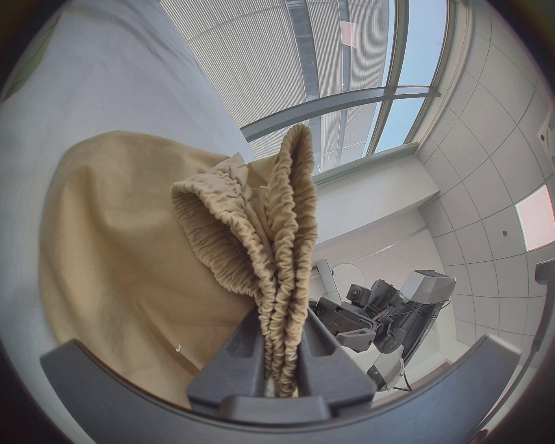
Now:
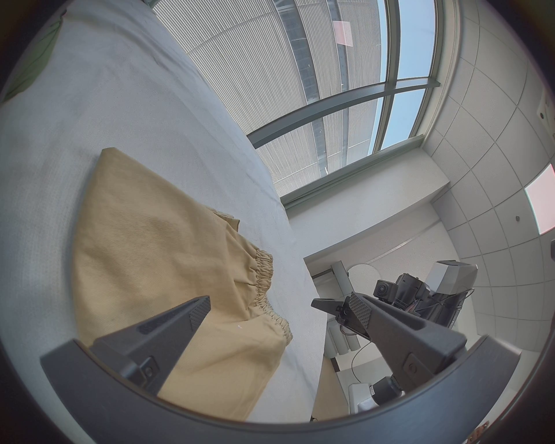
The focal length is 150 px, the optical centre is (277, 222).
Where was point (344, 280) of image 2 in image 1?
[328, 278]
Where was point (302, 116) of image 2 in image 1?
[300, 112]
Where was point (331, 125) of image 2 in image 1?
[328, 124]
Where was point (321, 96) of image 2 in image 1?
[321, 95]
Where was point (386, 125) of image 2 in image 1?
[381, 130]
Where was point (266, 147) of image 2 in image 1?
[261, 141]
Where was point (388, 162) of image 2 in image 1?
[380, 165]
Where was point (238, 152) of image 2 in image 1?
[230, 144]
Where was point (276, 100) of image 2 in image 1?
[275, 94]
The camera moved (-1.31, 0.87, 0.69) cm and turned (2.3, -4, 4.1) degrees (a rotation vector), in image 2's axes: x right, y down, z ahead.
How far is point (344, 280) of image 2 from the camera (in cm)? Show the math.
Same point in image 1: (328, 278)
Lens distortion: too large to triangulate
Depth by eye ≈ 204.0 cm
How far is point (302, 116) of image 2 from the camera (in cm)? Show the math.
Same point in image 1: (300, 112)
Lens distortion: too large to triangulate
Depth by eye ≈ 113.9 cm
